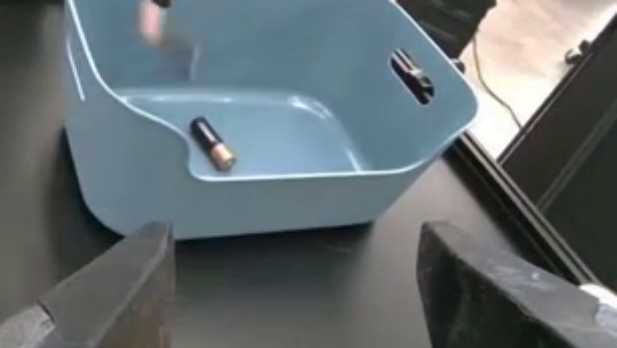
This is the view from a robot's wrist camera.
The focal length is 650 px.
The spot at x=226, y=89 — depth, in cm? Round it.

approx. 55 cm

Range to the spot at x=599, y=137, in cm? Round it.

approx. 142 cm

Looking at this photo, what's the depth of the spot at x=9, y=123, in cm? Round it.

approx. 45 cm

